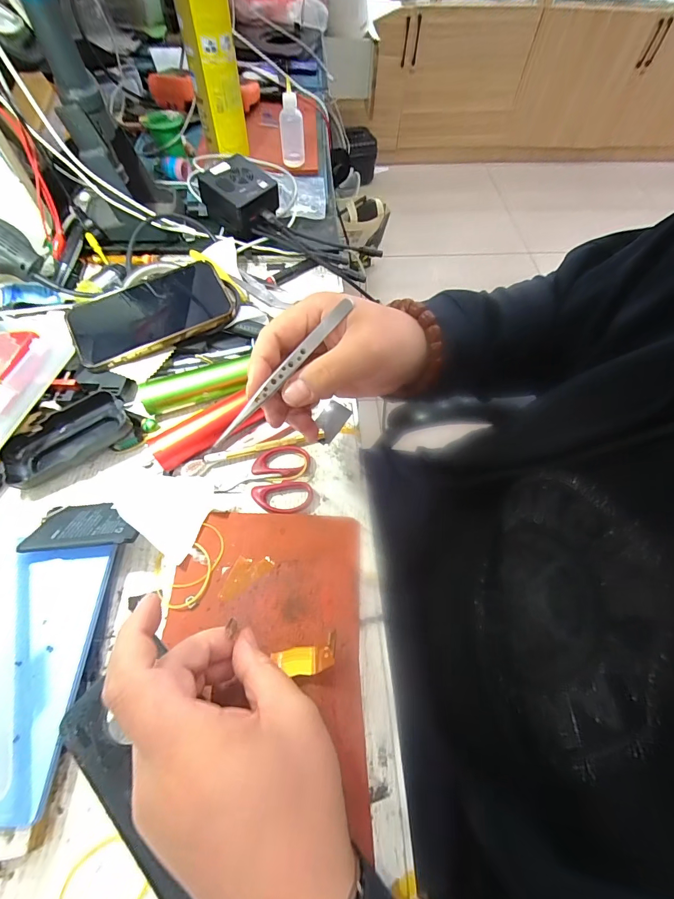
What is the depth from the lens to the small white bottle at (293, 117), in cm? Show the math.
Edges: (288, 77), (295, 169)
Physical span parallel to the image plane ≈ 13.7 cm
Span in pixels = √((295 - 288)² + (169 - 77)²) = 92 px
Focal length ≈ 390 px
Depth = focal length × physical span / span in pixels = 390 × 13.7 / 92 = 58.1 cm
